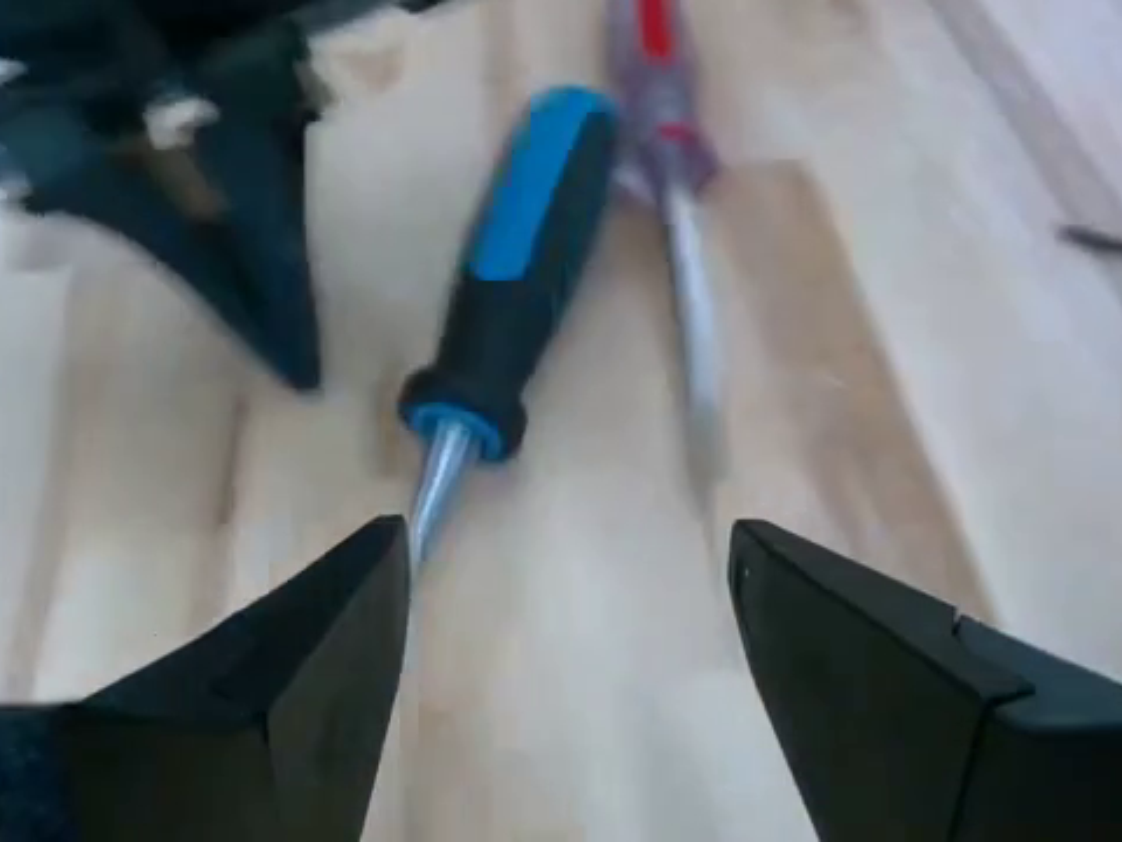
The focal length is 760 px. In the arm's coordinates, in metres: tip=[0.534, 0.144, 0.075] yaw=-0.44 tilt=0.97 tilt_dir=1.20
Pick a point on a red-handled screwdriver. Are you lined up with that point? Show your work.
Red-handled screwdriver: at (655, 141)
Where the gripper would land if lowered straight down: (578, 698)
Error right in the image ≈ 0.036 m
Error up in the image ≈ 0.179 m
Image right, in the arm's axes = (cos(yaw), sin(yaw)) = (cos(-0.44), sin(-0.44)) = (0.905, -0.426)
Image up, in the arm's axes = (-sin(yaw), cos(yaw)) = (0.426, 0.905)
Move = error right × image right + error up × image up = 0.036 × (0.905, -0.426) + 0.179 × (0.426, 0.905) = (0.109, 0.147) m
Goal = tip + move = (0.534, 0.144) + (0.109, 0.147) = (0.643, 0.291) m
Length of the move = √(0.109² + 0.147²) = 0.183 m
Lined up (within 0.02 m)? 0.183 ≥ 0.02, so no
